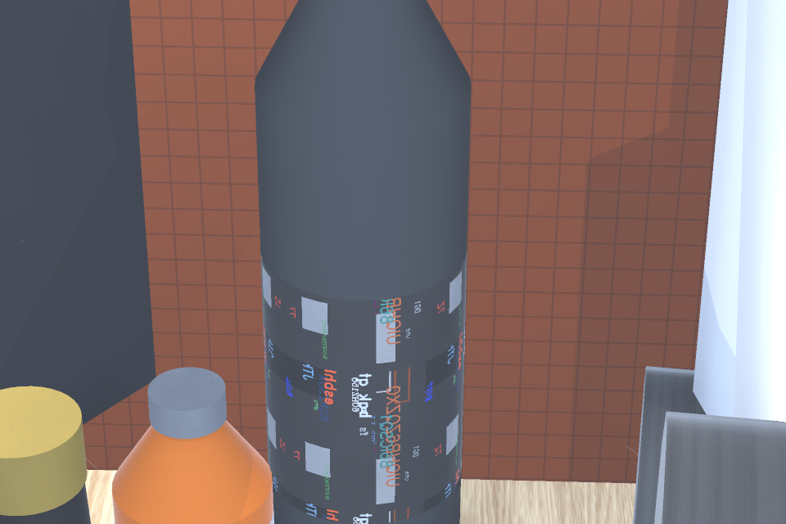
Seen from the camera, pixel column 225, row 130 lies at a depth of nine hundred forty-six millimetres.
The distance from the camera to pixel column 247, row 360 is one thousand thirteen millimetres.
The depth offset of pixel column 192, row 34 relative to pixel column 344, row 78 is one hundred sixty-five millimetres.
The range from the camera to pixel column 266, row 25 is nine hundred seventeen millimetres.
Pixel column 219, row 255 appears at a camera distance of nine hundred eighty-two millimetres.
